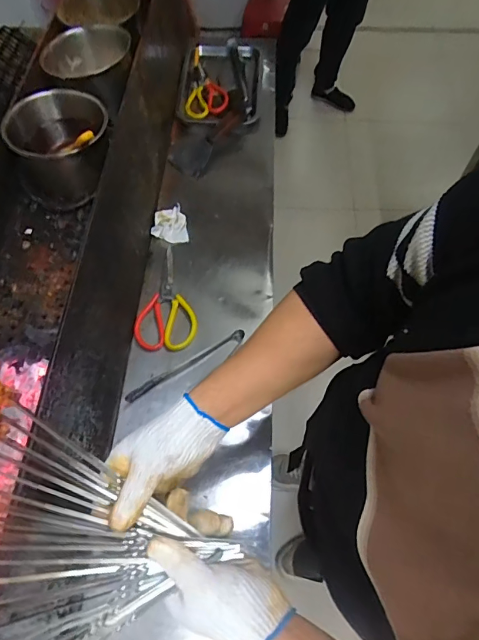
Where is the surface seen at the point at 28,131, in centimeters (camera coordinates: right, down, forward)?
(-33.9, -30.3, 69.8)

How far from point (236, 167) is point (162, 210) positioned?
20.2 centimetres

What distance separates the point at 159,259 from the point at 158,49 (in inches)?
19.45

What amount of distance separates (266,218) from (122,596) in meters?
0.714

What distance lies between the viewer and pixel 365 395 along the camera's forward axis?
358mm

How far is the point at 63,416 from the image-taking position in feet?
1.734

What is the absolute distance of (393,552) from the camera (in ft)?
0.935

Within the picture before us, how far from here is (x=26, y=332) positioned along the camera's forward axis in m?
0.609

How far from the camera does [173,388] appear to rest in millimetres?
744

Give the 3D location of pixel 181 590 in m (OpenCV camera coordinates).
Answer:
(-0.053, 0.246, 0.396)

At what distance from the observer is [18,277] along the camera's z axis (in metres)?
0.675

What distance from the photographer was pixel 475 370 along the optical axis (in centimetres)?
23.8

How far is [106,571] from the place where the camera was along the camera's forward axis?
409 millimetres

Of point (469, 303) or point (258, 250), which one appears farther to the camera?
point (258, 250)

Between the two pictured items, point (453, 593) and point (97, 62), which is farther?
point (97, 62)

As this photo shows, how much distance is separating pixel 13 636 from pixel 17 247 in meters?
0.516

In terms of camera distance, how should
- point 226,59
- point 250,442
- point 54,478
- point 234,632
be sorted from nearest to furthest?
point 234,632
point 54,478
point 250,442
point 226,59

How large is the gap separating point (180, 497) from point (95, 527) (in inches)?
3.39

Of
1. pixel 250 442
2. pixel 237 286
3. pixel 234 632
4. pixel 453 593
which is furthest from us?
pixel 237 286

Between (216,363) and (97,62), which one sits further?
(97,62)

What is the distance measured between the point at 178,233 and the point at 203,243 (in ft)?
0.181

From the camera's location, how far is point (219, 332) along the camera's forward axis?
78.4 cm

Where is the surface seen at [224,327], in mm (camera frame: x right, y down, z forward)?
(-27, 14, 787)
